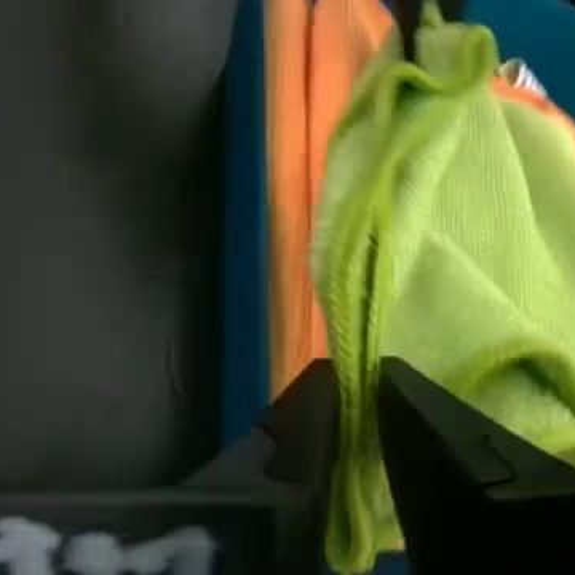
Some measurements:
From the end effector fingertips to the towel located at (502, 329) it is thirty-eight millimetres.
